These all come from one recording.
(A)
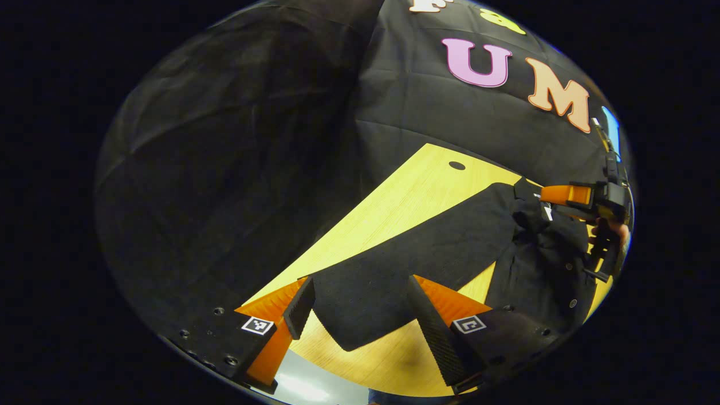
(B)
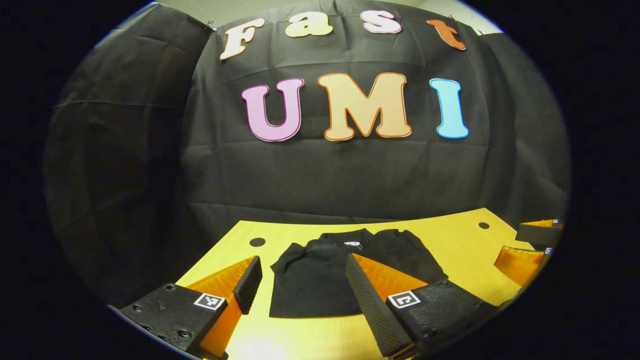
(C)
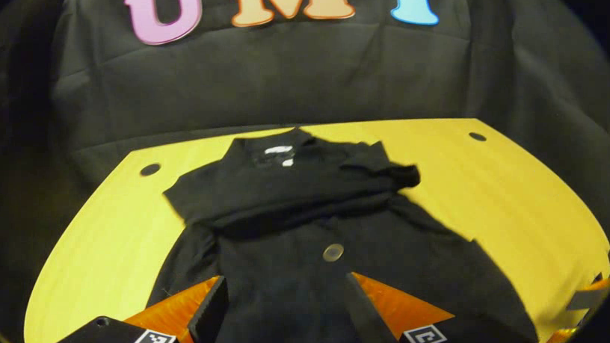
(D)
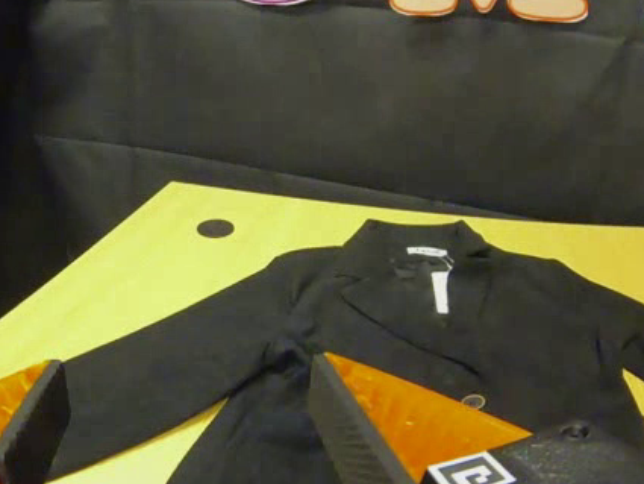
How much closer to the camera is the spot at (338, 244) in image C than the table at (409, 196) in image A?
0.098 m.
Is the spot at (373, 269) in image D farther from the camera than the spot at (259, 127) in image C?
No.
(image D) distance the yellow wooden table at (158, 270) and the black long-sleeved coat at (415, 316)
0.293 m.
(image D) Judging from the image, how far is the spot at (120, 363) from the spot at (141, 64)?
0.711 m.
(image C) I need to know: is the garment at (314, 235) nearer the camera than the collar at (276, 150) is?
Yes.
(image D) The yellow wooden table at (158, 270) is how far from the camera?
0.533 m.
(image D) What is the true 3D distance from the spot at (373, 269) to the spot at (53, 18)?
0.839 m.
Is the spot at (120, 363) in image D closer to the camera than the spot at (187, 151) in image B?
Yes.
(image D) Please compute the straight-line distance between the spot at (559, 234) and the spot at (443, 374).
0.394 m.
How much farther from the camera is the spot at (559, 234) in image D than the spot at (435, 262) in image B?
0.344 m.
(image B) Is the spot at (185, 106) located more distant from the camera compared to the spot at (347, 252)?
Yes.
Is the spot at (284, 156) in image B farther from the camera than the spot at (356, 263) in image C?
Yes.
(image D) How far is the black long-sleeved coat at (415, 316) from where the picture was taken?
0.505 m.
